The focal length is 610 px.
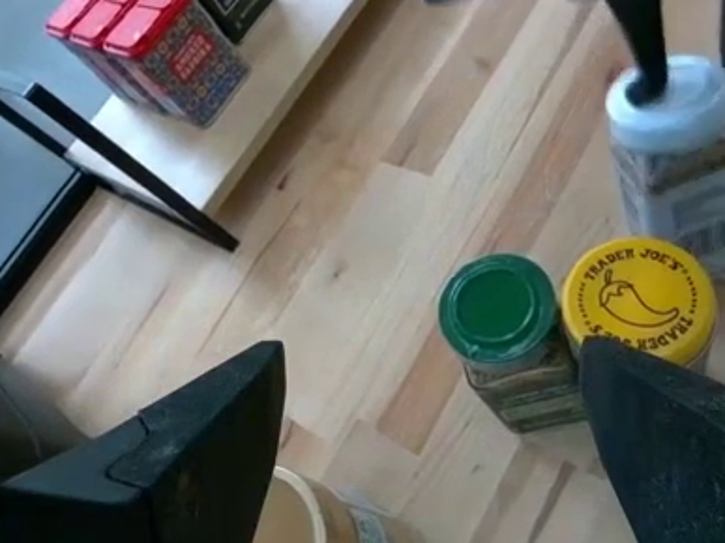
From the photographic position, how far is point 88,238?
53.5 cm

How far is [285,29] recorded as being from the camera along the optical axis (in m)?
0.479

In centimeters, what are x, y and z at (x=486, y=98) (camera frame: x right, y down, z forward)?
(8.6, -12.1, 41.9)

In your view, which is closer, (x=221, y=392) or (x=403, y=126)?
(x=221, y=392)

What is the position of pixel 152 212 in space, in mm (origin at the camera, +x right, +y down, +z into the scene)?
(-176, -50, 510)

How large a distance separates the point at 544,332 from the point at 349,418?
167mm

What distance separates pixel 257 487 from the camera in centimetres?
9.1

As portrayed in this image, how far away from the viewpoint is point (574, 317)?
210 millimetres

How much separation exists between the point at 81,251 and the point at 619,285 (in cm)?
46.5

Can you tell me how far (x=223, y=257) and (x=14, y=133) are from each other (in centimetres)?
251.5

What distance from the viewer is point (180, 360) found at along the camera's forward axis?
16.77 inches

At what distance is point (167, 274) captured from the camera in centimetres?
47.2

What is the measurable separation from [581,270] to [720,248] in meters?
0.104

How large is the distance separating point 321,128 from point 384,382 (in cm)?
22.0

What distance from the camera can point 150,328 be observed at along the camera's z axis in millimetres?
453

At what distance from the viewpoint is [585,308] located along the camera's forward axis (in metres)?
0.210

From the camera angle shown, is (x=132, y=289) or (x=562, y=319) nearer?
(x=562, y=319)

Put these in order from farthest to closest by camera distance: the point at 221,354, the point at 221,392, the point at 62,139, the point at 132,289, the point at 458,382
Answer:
the point at 62,139 > the point at 132,289 > the point at 221,354 > the point at 458,382 > the point at 221,392

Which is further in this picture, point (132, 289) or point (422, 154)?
point (132, 289)

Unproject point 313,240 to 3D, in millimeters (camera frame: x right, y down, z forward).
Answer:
(-34, -22, 425)

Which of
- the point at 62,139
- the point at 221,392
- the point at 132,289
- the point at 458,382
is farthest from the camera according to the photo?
the point at 62,139

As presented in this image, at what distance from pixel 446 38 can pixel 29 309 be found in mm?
417

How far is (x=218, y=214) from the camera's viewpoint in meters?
0.477
